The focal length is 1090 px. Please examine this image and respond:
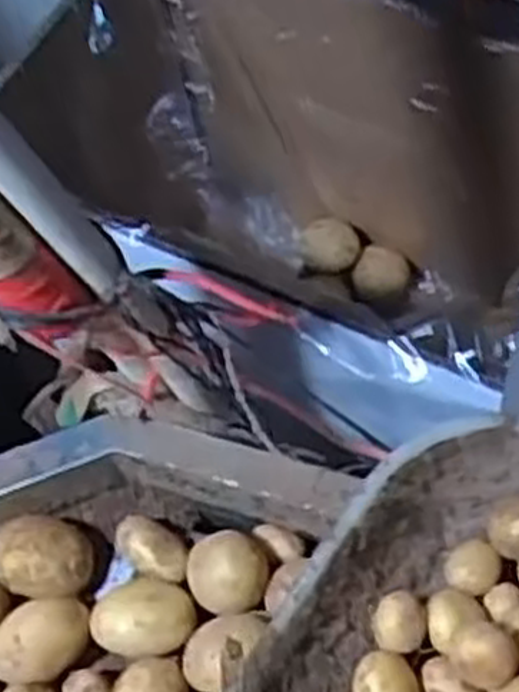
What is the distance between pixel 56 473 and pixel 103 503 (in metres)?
0.04

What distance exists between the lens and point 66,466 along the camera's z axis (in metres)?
0.61

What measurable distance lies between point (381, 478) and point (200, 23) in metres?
0.49

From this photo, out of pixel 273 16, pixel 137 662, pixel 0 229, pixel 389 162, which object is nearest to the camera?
pixel 0 229

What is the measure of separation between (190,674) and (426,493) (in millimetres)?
159

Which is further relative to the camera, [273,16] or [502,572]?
[273,16]

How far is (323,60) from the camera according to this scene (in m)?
0.82

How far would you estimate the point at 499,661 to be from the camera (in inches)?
17.54

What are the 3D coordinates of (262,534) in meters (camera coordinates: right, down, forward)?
(0.001, 0.106, 0.606)

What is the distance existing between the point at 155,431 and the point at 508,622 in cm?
22.9

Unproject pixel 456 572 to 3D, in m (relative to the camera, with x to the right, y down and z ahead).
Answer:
(0.090, 0.104, 0.487)

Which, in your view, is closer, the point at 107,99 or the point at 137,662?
the point at 137,662

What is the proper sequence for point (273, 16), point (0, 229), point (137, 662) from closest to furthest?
point (0, 229) → point (137, 662) → point (273, 16)

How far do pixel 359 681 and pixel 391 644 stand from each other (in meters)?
0.02

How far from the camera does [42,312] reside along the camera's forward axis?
494 millimetres

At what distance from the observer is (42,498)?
623 millimetres

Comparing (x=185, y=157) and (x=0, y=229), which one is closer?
(x=0, y=229)

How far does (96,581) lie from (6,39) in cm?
79.9

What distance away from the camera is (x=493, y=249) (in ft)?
3.00

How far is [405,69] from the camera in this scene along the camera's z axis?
80.4 cm

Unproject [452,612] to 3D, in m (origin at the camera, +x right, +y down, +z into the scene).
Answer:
(0.086, 0.119, 0.471)

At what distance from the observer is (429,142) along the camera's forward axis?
851 millimetres

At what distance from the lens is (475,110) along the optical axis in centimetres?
82.4
